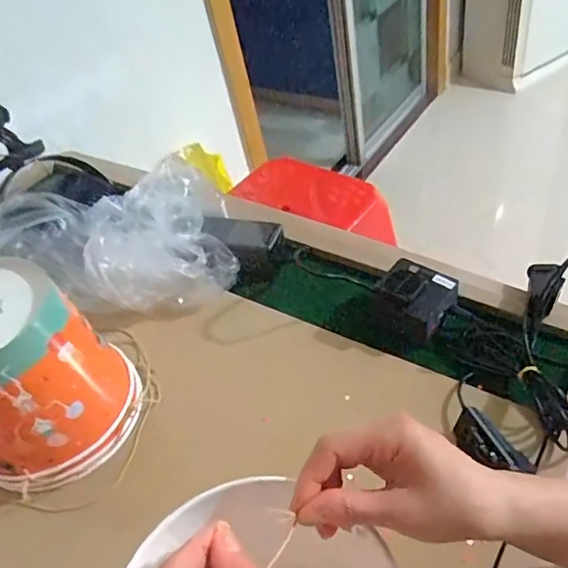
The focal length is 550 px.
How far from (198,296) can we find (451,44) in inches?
91.43

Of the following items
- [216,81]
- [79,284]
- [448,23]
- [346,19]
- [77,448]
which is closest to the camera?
[77,448]

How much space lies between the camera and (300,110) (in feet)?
8.472

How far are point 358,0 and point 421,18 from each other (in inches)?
16.30

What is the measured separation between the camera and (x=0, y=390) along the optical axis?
45.7 cm

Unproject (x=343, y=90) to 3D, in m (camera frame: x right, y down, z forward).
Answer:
(0.249, -0.751, 2.236)

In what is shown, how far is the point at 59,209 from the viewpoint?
2.402 ft

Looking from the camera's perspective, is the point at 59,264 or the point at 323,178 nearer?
the point at 59,264

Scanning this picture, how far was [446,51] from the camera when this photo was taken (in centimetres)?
255.2

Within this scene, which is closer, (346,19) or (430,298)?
(430,298)

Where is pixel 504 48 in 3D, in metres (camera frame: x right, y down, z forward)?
(1.039, -1.089, 2.558)

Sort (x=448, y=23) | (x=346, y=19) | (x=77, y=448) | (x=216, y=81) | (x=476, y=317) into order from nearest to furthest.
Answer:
(x=77, y=448)
(x=476, y=317)
(x=216, y=81)
(x=346, y=19)
(x=448, y=23)

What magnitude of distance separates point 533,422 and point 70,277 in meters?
0.535

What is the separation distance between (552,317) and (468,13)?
2.329 m

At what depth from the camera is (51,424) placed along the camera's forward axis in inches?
19.43

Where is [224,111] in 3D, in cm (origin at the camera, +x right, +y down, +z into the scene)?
(-13.7, -42.6, 147.0)

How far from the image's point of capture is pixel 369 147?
2.427 metres

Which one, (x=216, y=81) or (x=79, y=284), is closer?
(x=79, y=284)

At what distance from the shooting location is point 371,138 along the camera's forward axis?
2406 mm

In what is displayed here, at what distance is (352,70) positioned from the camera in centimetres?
221.6

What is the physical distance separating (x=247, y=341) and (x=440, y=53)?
238.0 centimetres

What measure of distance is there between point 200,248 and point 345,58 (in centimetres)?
171.8

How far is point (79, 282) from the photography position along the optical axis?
685 millimetres
